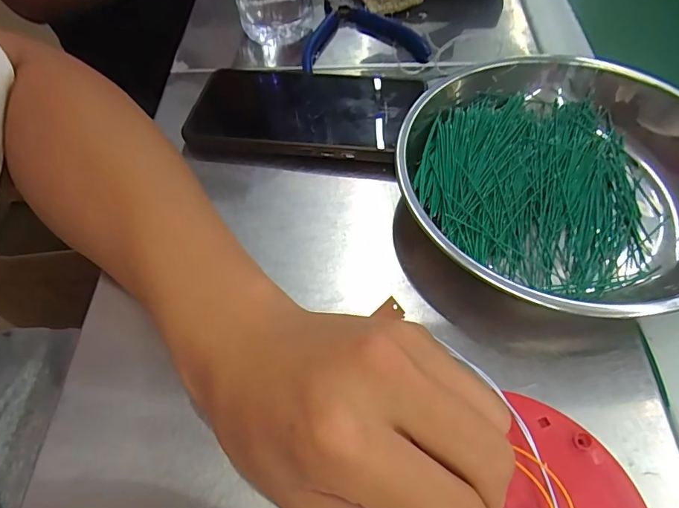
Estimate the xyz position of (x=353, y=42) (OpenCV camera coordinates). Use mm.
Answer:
(12, -180, 387)

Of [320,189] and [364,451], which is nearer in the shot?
[364,451]

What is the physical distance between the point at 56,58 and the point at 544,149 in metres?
0.31

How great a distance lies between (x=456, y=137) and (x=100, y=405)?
0.34 m

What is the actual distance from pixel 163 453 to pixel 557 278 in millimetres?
342

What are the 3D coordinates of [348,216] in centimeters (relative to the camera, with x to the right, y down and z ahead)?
(0.6, -2.2, 27.4)

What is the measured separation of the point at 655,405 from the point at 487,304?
0.314 feet

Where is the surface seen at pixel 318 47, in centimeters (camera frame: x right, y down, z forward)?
(-1.7, -17.2, 38.0)

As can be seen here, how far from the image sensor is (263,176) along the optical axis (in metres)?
0.31

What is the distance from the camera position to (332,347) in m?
0.14

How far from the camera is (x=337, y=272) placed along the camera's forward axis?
0.835 feet

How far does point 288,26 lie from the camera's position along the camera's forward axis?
0.38 metres

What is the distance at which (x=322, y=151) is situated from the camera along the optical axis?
294mm

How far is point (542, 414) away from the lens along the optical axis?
195mm

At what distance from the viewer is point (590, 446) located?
185 mm

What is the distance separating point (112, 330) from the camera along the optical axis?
13.13 inches

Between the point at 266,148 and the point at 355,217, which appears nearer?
the point at 355,217

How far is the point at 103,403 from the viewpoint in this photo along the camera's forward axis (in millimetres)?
353

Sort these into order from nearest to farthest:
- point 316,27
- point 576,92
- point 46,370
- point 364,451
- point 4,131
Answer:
point 364,451 < point 4,131 < point 576,92 < point 46,370 < point 316,27

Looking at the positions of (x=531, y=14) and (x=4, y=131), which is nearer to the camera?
(x=4, y=131)

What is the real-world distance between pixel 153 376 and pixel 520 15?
0.44 m

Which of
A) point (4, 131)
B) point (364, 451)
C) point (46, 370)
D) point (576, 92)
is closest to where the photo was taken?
point (364, 451)

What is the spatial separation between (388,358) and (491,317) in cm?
15.2
